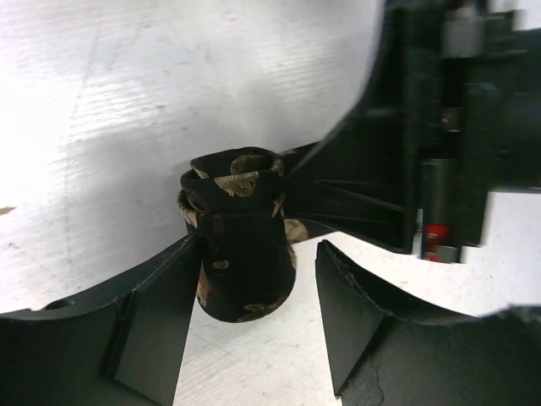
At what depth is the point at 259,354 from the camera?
0.22 meters

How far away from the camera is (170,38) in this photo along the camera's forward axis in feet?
0.57

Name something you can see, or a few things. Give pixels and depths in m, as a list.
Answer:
- roll (241,254): 0.138 m

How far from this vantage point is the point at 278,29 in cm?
19.7

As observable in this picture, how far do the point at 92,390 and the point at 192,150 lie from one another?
5.46 inches

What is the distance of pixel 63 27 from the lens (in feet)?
0.50

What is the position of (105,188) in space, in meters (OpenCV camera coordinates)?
(-0.084, -0.010, 0.170)

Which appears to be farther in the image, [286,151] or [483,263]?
[483,263]

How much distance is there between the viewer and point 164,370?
10.1cm

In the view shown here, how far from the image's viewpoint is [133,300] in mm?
79

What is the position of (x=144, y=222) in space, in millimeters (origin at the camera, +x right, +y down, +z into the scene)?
(-68, 9, 181)

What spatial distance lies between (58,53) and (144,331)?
0.461ft

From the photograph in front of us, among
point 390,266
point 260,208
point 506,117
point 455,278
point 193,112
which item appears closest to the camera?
point 506,117

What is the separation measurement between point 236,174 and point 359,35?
0.507 feet

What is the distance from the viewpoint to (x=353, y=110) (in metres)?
0.13

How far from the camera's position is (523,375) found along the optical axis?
3.2 centimetres

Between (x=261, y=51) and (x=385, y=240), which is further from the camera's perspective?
(x=261, y=51)

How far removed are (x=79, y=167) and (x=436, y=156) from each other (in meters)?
0.16
